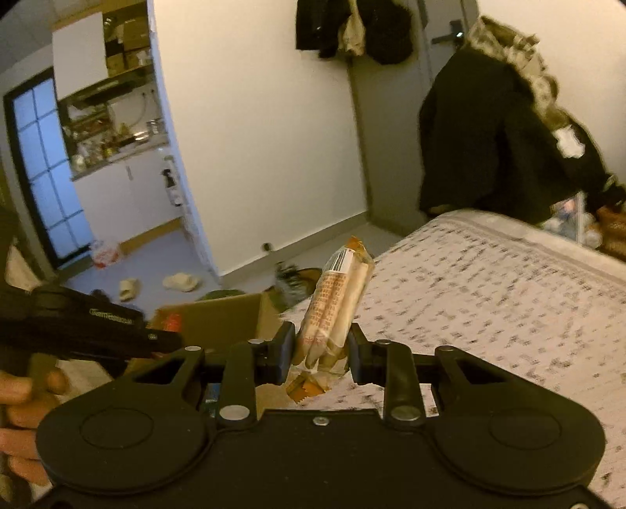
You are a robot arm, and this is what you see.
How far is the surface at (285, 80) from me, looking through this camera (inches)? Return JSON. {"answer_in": 46.6}
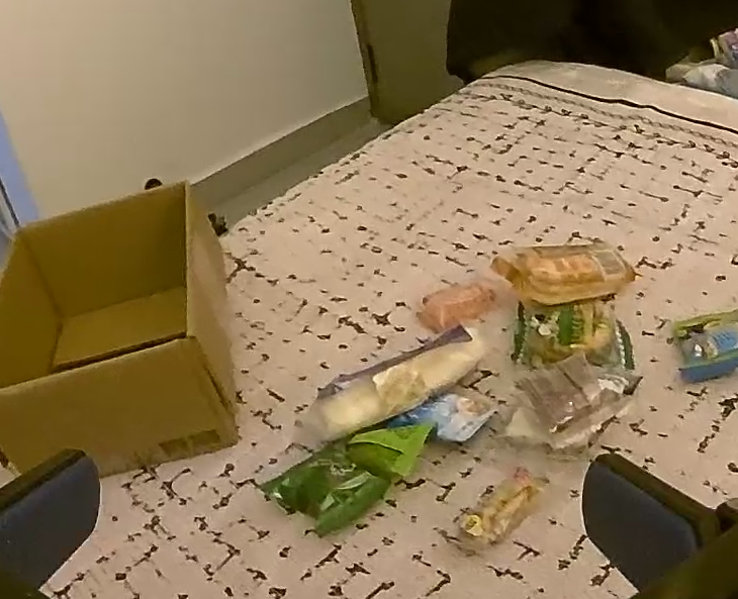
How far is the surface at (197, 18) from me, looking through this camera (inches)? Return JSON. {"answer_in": 61.9}
